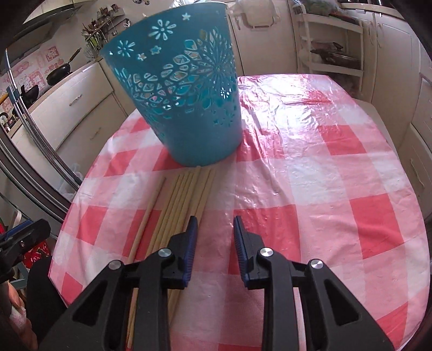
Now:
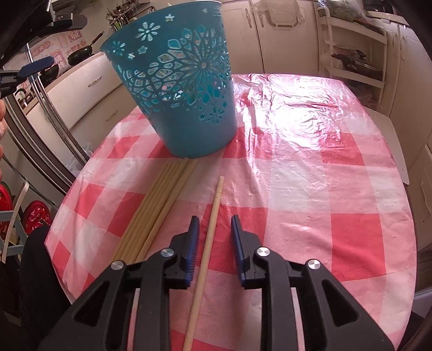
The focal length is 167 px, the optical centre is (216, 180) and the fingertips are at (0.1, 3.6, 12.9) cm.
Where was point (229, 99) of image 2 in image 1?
[237, 102]
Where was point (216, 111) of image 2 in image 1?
[228, 114]
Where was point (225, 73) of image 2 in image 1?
[235, 76]
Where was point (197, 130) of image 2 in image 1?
[210, 136]
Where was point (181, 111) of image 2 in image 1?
[195, 116]
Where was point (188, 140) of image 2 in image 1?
[200, 147]
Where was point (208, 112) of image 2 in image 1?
[221, 116]
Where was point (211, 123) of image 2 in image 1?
[224, 127]
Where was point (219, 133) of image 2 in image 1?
[230, 137]
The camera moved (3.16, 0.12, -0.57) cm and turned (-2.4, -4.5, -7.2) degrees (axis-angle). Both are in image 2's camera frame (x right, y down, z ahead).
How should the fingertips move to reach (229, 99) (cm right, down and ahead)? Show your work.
Match in image 1: (237, 102)
Lens distortion: small
Corrected for the turn = (237, 102) rotated by (2.4, 4.5, 7.2) degrees = (262, 96)
Parallax in x = 262 - 229 = 33 px
Pixels from centre = 262 - 216 = 46 px
Depth = (focal length * move right - pixels from centre * move ahead) / parallax = (167 * 3.16 - 46 * (-0.57)) / 33 = (527.72 - (-26.22)) / 33 = 553.94 / 33 = 16.8 cm
Right of the camera ≈ 1.5 cm
Down from the camera ≈ -9.0 cm
Offset = (right, down, depth) - fingertips = (1.5, -9.0, 16.8) - (0.1, 3.6, 12.9) = (1.4, -12.6, 3.9) cm
Would the fingertips close on that exact spot? no
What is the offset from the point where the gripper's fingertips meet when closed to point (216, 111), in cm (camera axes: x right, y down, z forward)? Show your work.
Match in image 1: (228, 114)
Lens distortion: small
Corrected for the turn = (228, 114) rotated by (2.4, 4.5, 7.2) degrees = (250, 108)
Parallax in x = 250 - 216 = 34 px
Pixels from centre = 250 - 216 = 34 px
Depth = (focal length * move right - pixels from centre * move ahead) / parallax = (167 * 3.16 - 34 * (-0.57)) / 34 = (527.72 - (-19.38)) / 34 = 547.1 / 34 = 16.1 cm
Right of the camera ≈ 0.1 cm
Down from the camera ≈ -7.2 cm
Offset = (right, down, depth) - fingertips = (0.1, -7.2, 16.1) - (0.1, 3.6, 12.9) = (0.0, -10.8, 3.2) cm
Would the fingertips close on that exact spot? no
